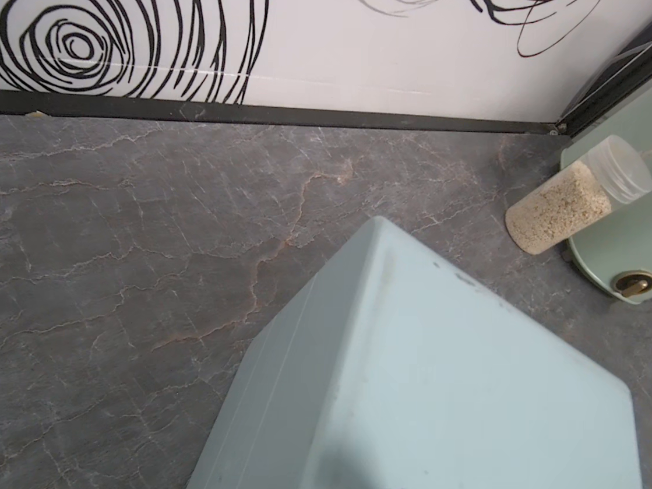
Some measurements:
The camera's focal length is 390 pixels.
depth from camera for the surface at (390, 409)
The camera is 0.108 meters from the surface at (390, 409).

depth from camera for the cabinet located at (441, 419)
The camera is 0.115 meters from the cabinet located at (441, 419).

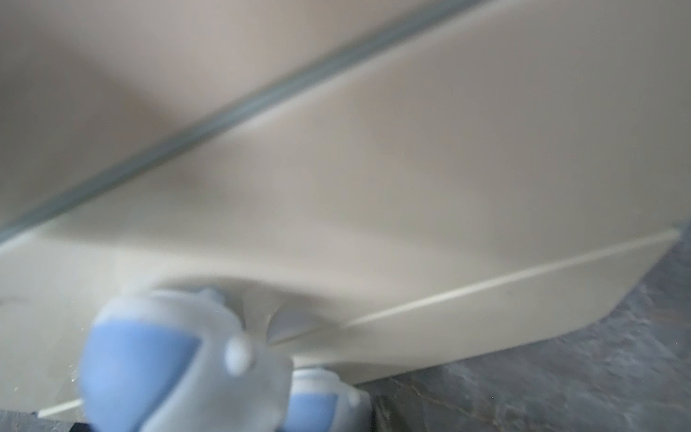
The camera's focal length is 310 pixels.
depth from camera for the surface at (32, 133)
The camera is 0.032 meters from the surface at (32, 133).

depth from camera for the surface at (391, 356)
The camera is 0.098 meters from the surface at (391, 356).

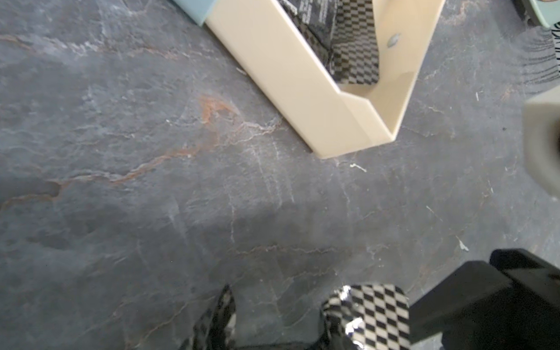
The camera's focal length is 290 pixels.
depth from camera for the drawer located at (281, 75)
The camera is 0.129 meters from the drawer located at (281, 75).

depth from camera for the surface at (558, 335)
The camera is 0.109 meters from the surface at (558, 335).

